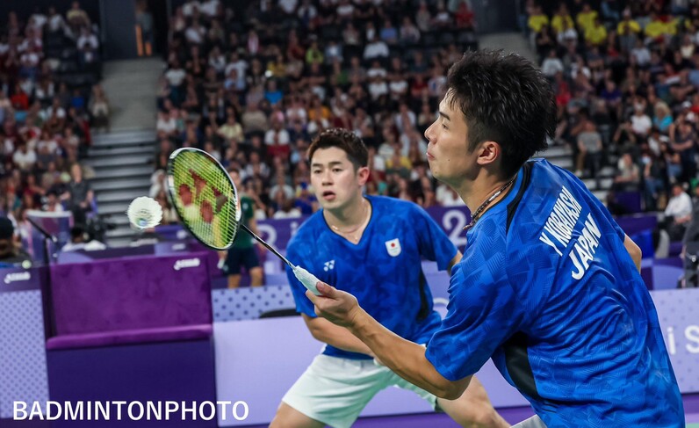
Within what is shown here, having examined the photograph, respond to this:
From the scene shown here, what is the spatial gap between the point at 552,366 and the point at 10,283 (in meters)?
4.67

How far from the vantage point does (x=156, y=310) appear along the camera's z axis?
5988 millimetres

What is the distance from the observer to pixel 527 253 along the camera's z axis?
84.5 inches

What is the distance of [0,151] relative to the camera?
1598 centimetres

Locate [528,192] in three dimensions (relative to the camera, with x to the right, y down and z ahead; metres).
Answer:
(0.44, -0.05, 2.26)

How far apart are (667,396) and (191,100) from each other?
15.1 meters

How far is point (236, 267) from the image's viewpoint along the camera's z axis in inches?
373

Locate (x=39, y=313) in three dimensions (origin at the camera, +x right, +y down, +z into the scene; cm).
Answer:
(-202, 65, 595)

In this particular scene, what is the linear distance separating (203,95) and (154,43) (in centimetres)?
459

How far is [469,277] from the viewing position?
217cm

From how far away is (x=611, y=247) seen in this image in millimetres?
2326

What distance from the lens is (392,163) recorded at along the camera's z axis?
13906 mm

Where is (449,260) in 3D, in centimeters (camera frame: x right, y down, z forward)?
(45, 21, 413)

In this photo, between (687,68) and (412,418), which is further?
(687,68)

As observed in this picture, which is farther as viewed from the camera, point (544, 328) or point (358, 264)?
point (358, 264)

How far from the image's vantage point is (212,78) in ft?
56.3

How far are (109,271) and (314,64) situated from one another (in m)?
11.5

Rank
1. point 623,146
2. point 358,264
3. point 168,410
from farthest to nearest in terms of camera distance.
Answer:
point 623,146 → point 168,410 → point 358,264

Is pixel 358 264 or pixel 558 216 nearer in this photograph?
pixel 558 216

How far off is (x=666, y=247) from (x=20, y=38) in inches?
556

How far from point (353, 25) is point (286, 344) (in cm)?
1308

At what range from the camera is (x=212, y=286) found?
850 centimetres

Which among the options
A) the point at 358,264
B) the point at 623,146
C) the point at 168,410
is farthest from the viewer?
the point at 623,146
